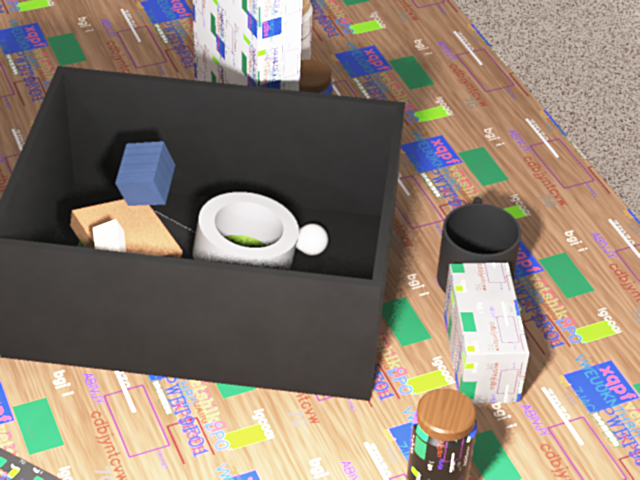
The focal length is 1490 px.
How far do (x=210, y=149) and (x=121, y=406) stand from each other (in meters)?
0.349

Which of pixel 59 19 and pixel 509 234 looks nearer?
pixel 509 234

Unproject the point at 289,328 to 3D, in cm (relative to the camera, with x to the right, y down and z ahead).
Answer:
(-3.1, 9.0, 152.0)

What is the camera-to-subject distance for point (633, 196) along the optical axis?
285.0 cm

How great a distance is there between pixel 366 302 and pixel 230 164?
35.7 centimetres

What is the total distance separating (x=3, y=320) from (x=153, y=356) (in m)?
0.161

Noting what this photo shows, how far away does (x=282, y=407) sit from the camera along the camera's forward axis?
1569 mm

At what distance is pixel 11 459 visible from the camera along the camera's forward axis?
1.391 m

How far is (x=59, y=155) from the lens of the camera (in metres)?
1.727

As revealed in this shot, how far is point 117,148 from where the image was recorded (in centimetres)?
177.0

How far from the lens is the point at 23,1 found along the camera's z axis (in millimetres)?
2098

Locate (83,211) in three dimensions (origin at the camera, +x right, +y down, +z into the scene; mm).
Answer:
(-259, -31, 1634)

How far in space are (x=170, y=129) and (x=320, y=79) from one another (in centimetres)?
20.7

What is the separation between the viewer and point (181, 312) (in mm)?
1523

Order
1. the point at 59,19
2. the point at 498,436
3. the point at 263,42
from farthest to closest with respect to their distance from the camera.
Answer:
the point at 59,19 > the point at 263,42 > the point at 498,436

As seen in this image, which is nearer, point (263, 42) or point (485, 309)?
point (485, 309)

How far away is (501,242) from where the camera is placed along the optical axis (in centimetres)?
172.2
